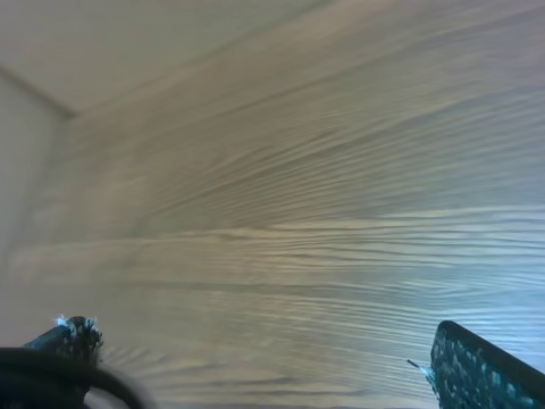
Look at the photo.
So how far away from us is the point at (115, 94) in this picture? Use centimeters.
89.7 cm
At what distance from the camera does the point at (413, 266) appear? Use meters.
0.337 m
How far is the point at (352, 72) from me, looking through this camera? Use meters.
0.477 m
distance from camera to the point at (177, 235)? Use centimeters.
55.0 cm
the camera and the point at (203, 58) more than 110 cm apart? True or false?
False
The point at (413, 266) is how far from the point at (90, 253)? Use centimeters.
57.6 cm
